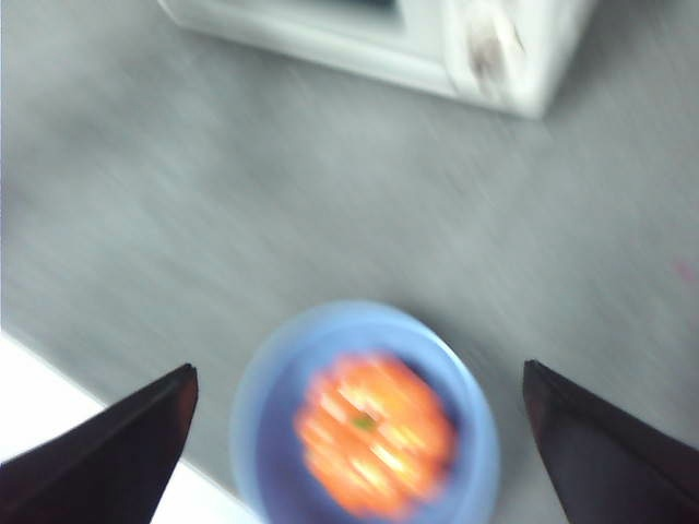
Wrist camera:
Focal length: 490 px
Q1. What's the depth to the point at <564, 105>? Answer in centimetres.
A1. 36.2 cm

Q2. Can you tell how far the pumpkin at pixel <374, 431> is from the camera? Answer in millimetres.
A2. 268 mm

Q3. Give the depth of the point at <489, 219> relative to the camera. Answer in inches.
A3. 13.5 in

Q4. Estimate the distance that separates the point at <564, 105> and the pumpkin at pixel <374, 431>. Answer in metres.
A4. 0.268 m

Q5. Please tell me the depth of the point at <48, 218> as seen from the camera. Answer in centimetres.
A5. 44.5 cm

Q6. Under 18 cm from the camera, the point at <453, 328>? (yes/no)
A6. no

